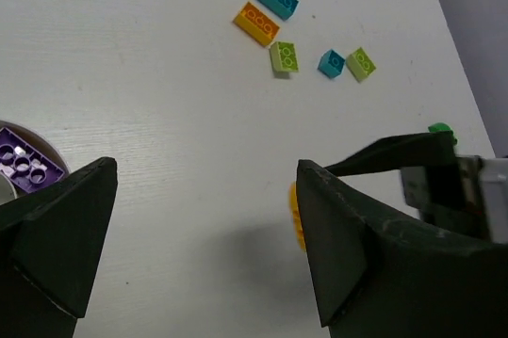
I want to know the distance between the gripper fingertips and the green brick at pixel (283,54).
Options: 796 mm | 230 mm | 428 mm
428 mm
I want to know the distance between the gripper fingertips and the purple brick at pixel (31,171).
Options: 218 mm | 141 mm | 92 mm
218 mm
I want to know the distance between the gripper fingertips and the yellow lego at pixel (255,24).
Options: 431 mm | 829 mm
431 mm
